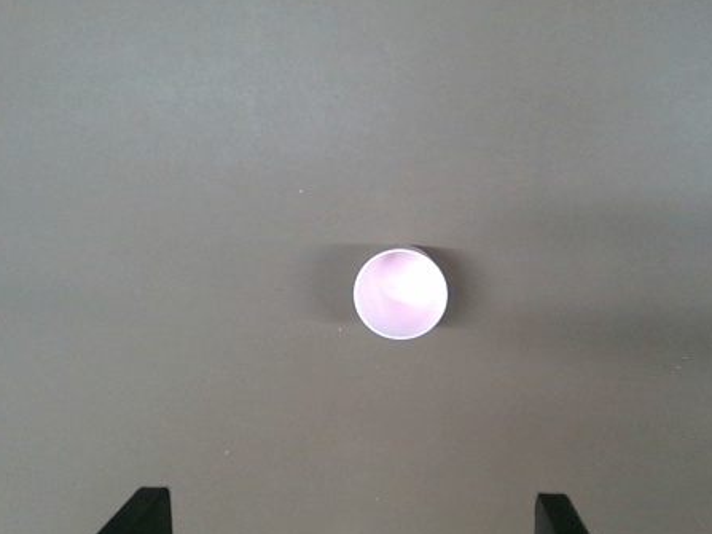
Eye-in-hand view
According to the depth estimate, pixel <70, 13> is 58.2 centimetres from the camera.
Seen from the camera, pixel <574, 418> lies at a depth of 59.5 centimetres.
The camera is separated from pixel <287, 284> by 60.7 centimetres.
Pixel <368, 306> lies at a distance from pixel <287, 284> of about 10.0 centimetres.
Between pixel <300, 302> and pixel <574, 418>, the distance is 29.5 centimetres.
